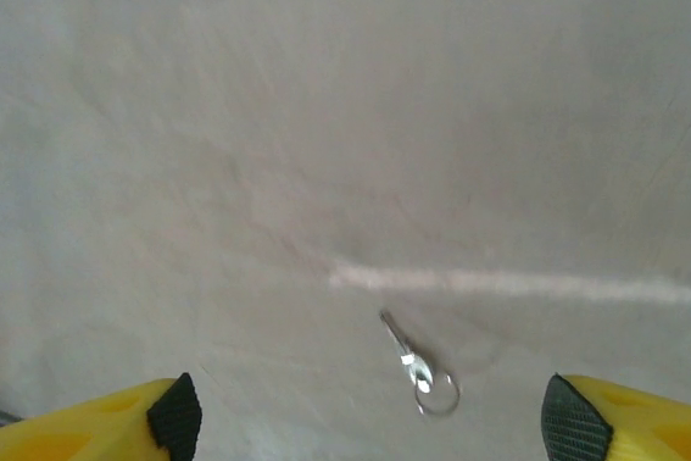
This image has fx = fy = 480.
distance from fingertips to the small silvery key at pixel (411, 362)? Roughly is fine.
8 cm.
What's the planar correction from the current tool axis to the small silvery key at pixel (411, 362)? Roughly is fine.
2 cm to the right, 5 cm down.
